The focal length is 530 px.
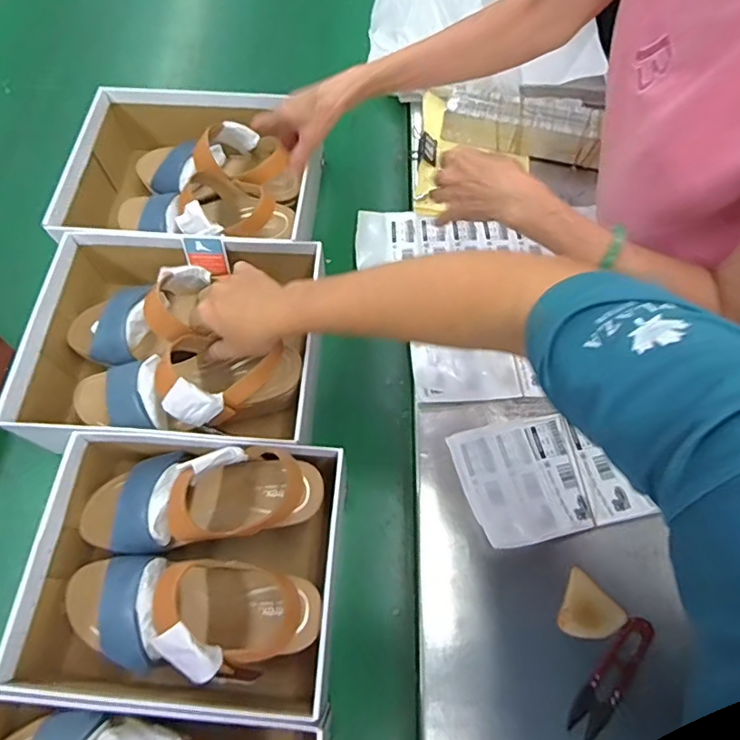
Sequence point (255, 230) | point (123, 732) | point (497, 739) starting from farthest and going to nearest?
point (255, 230) > point (497, 739) > point (123, 732)

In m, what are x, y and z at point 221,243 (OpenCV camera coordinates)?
(-0.170, -0.145, 0.596)

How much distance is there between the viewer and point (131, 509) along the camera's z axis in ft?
1.652

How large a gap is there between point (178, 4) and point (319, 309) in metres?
0.957

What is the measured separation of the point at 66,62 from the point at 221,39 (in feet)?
0.890

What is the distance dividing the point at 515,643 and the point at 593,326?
0.368m

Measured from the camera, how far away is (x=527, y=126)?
2.345 ft

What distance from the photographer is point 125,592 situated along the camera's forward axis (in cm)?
48.0

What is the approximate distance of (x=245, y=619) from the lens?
1.548ft

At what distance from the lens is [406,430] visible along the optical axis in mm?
615

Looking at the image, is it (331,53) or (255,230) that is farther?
(331,53)

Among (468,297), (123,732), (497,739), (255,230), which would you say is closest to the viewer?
(468,297)

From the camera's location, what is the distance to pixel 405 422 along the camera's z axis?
2.034 feet

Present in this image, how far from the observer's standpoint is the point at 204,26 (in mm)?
975

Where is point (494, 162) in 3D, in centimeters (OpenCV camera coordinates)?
(11.4, -19.1, 48.7)

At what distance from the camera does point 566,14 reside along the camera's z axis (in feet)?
1.761

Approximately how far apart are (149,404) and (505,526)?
38.9 cm

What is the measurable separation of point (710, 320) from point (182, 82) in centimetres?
91.3

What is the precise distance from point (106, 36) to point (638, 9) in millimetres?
892

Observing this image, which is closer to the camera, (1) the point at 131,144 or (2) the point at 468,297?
(2) the point at 468,297

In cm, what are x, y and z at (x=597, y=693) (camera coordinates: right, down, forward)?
(20.6, 29.3, 50.6)

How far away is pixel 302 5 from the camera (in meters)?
0.950

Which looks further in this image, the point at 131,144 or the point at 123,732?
the point at 131,144
